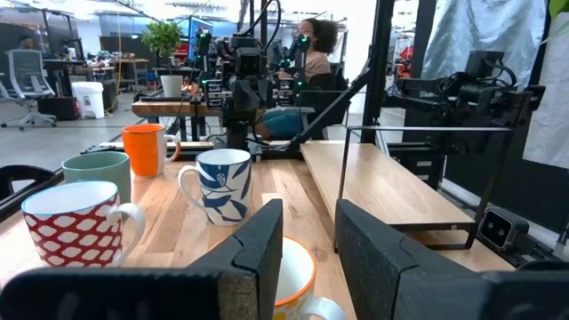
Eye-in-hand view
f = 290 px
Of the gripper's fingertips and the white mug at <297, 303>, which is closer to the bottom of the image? the white mug at <297, 303>
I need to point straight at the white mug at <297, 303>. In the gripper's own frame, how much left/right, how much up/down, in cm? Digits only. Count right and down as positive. (-0.3, 9.2)
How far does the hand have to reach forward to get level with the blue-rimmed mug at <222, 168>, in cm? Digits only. 28.9
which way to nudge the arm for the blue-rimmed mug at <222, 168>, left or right left
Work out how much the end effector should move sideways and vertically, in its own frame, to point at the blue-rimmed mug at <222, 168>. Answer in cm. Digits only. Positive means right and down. (-10.3, 9.3)
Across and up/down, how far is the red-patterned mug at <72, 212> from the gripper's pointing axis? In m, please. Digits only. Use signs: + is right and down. (-0.215, 0.082)
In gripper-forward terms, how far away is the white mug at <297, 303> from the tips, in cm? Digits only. 4.5
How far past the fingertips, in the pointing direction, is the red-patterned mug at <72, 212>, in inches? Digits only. 5.6
